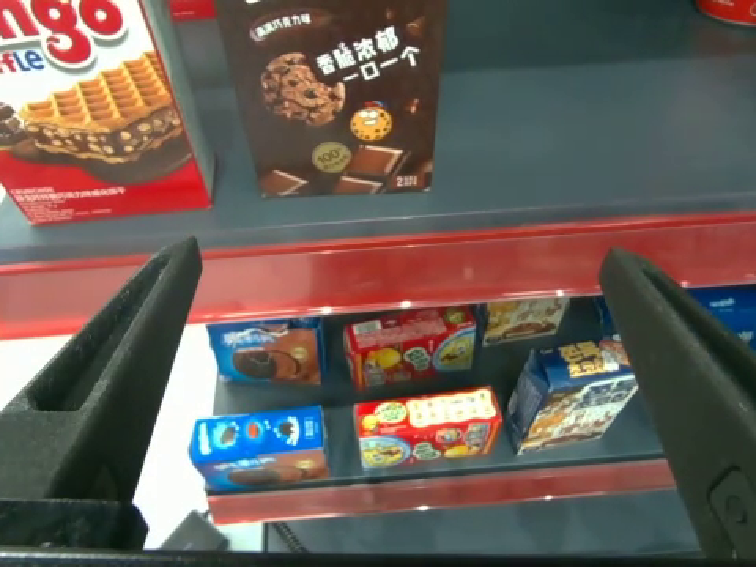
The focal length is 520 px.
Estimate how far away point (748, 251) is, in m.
0.24
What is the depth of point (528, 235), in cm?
23.5
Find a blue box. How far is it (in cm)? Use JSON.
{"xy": [255, 449], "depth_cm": 47.0}
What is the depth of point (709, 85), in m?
0.29
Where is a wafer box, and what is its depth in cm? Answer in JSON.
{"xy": [77, 126], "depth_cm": 20.8}
